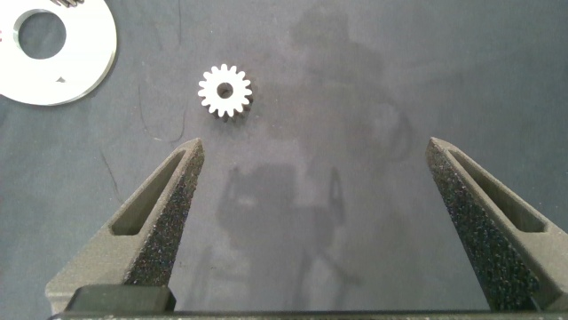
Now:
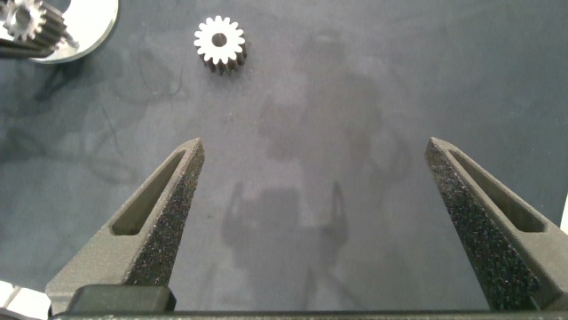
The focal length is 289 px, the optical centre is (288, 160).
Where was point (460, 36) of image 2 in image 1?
[476, 84]
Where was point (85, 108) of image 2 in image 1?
[83, 154]
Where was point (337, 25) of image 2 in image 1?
[349, 69]
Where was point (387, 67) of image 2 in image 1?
[399, 115]
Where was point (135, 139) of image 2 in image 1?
[135, 187]
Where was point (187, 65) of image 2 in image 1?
[190, 109]
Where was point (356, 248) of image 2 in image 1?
[358, 301]
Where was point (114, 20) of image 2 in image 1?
[112, 58]
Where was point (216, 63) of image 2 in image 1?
[221, 115]
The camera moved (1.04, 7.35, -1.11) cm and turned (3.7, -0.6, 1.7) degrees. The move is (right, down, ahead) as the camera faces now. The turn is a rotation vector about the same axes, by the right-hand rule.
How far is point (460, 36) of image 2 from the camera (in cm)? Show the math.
Same point in image 1: (476, 84)
Lens distortion: small
Without the rotation = (476, 84) rotated by (-3.7, 0.6, -1.7) degrees = (475, 98)
Parallax in y = 98 - 36 = 62 px
Pixels from centre = 98 - 160 = -62 px
Depth = (focal length × move down - pixels from centre × move ahead) / parallax = (289 × 7.35 - (-62) × (-1.11)) / 62 = (2124.15 - 68.82) / 62 = 2055.33 / 62 = 33.2 cm
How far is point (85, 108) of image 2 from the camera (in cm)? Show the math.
Same point in image 1: (83, 154)
Lens distortion: small
Without the rotation = (83, 154) rotated by (-3.7, 0.6, -1.7) degrees = (87, 179)
Parallax in y = 179 - 108 = 71 px
Pixels from centre = 179 - 160 = 19 px
Depth = (focal length × move down - pixels from centre × move ahead) / parallax = (289 × 7.35 - 19 × (-1.11)) / 71 = (2124.15 - (-21.09)) / 71 = 2145.24 / 71 = 30.2 cm
